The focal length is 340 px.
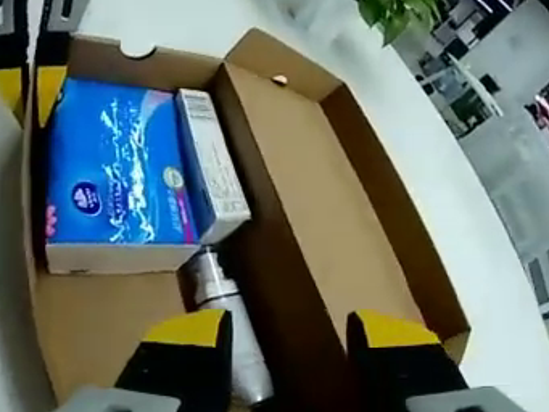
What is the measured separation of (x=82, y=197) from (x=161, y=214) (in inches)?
1.95

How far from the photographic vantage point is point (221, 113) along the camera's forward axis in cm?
26.4

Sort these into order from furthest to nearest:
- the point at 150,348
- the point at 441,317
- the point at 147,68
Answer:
the point at 441,317
the point at 147,68
the point at 150,348

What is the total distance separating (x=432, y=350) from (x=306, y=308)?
125 mm

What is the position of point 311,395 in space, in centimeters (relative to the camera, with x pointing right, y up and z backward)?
(2.3, -12.4, -19.5)

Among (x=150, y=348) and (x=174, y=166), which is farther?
(x=174, y=166)

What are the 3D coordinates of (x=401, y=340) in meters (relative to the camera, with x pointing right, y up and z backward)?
(0.036, -0.039, -0.087)

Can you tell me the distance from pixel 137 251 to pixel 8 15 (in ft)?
0.539

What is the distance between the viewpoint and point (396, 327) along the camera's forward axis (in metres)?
0.094

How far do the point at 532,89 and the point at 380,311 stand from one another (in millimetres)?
5698

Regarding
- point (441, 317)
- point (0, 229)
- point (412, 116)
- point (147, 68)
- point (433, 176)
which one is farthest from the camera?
point (412, 116)

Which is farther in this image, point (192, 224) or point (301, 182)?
point (301, 182)

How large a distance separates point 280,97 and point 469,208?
632 millimetres

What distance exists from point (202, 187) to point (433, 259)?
216 mm

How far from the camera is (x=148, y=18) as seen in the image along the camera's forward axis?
0.388 m

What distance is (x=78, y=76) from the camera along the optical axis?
20.5 cm

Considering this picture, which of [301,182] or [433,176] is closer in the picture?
[301,182]

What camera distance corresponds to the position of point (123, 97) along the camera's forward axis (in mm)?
226

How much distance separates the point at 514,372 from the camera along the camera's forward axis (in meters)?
0.487

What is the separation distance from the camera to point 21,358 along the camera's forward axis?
155 millimetres

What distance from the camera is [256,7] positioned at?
607mm

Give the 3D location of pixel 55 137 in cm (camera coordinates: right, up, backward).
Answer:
(-14.0, 3.9, -18.0)

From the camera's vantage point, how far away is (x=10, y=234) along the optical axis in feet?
0.610
